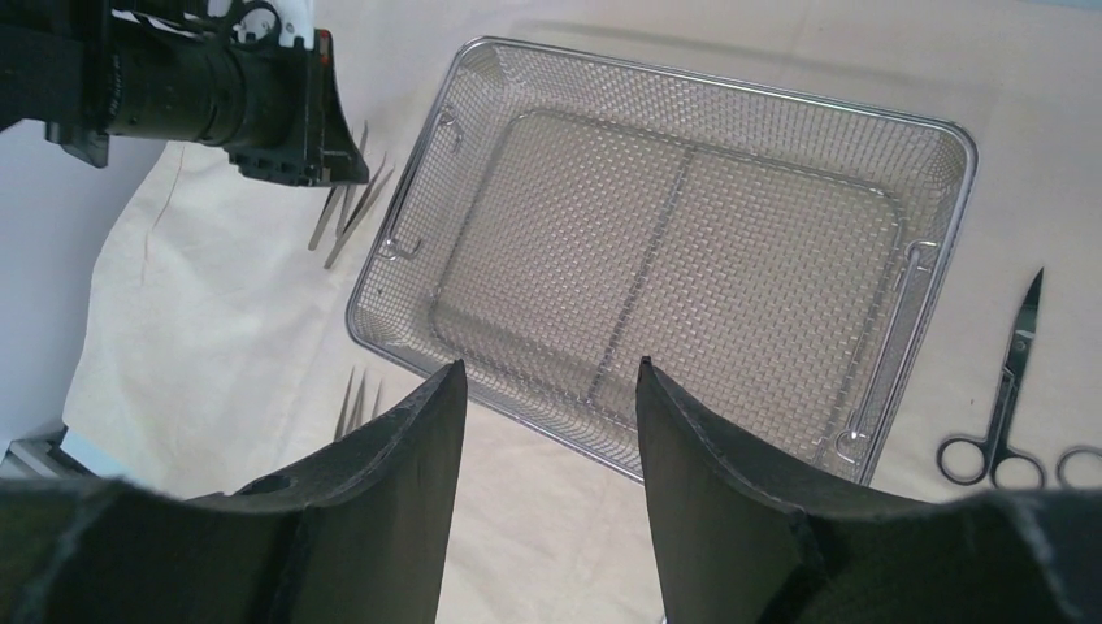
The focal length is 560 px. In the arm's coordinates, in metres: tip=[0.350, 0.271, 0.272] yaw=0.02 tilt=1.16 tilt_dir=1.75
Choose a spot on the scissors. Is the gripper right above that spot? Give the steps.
Scissors: at (993, 445)
Spot straight below the gripper: (683, 420)
Offset right in the picture ~ 0.176 m
Offset up in the picture ~ -0.019 m
Picture right, in the arm's axes = (cos(yaw), sin(yaw)) = (cos(0.02), sin(0.02)) = (1.000, 0.020)
Picture up, in the arm's axes = (-sin(yaw), cos(yaw)) = (-0.020, 1.000)
Move = offset right * picture right + offset up * picture up = 0.176 * (1.000, 0.020) + (-0.019) * (-0.020, 1.000) = (0.176, -0.015) m
Goal = tip + move = (0.350, 0.271) + (0.176, -0.015) = (0.526, 0.256) m
Length of the move = sqrt(0.176**2 + (-0.015)**2) = 0.177 m
Lined up (within 0.02 m)? 0.177 >= 0.02, so no
